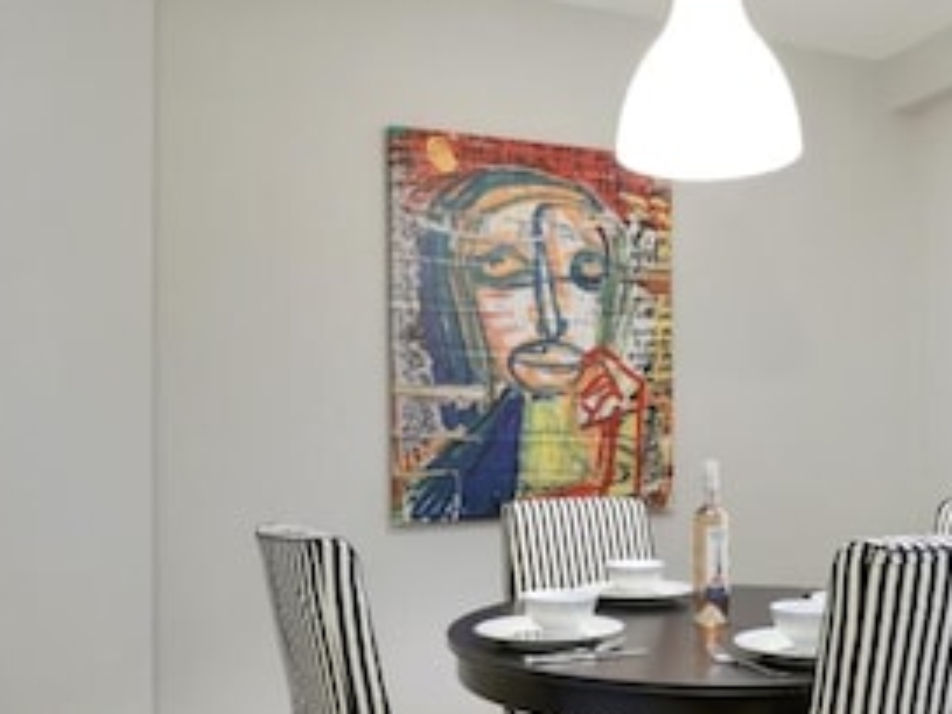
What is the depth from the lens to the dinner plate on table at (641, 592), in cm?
251.4
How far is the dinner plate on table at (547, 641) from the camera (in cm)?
204.3
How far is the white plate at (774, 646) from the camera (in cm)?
192.7
